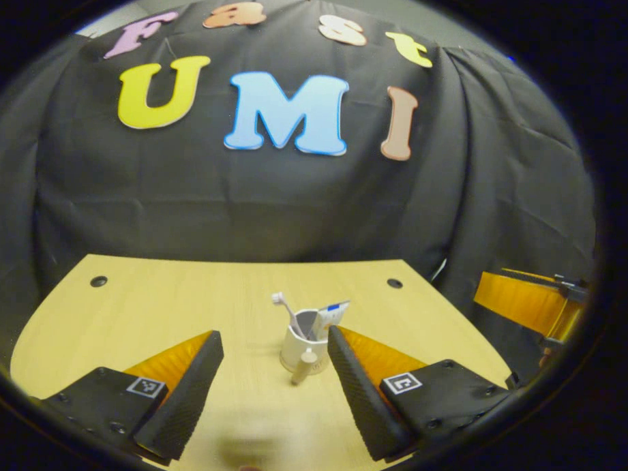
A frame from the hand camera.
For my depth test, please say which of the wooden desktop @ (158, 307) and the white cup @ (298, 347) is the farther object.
the wooden desktop
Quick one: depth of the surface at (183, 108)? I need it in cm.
45 centimeters
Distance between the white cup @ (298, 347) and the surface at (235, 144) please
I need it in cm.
59 centimeters
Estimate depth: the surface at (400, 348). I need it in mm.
399 millimeters
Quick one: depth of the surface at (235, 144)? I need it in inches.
22 inches
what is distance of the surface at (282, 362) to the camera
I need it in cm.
33 centimeters
